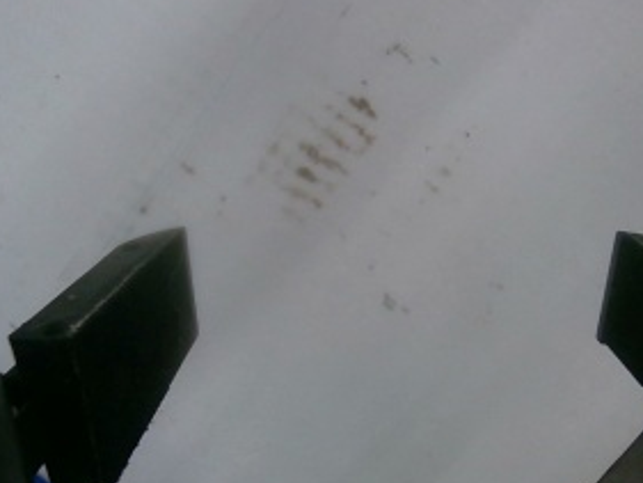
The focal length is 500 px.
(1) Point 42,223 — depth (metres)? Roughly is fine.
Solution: Around 0.26m
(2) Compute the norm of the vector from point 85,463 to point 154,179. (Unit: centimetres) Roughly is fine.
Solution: Around 21cm
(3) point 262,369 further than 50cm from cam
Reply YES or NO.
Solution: NO
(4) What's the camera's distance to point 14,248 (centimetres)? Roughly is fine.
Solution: Around 27cm
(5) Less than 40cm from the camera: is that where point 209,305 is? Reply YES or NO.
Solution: YES
